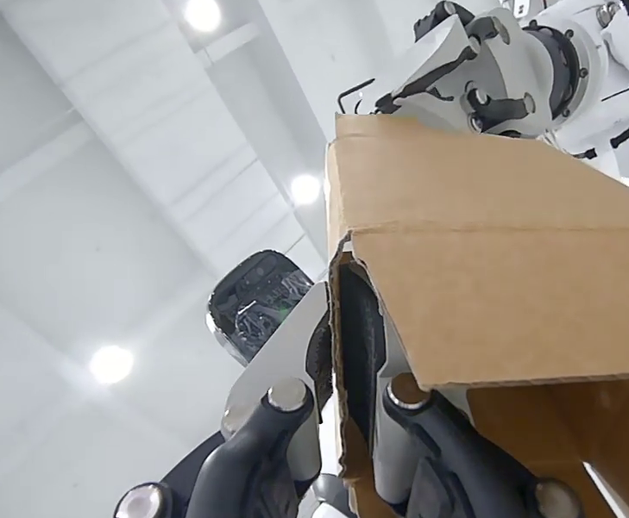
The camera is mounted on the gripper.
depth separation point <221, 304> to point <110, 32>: 2.27 meters.
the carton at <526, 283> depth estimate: 0.10 meters.
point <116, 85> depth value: 2.90 meters.
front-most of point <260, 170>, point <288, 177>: Point <260, 170>.
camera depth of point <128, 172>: 3.20 meters.
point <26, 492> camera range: 3.14 meters.
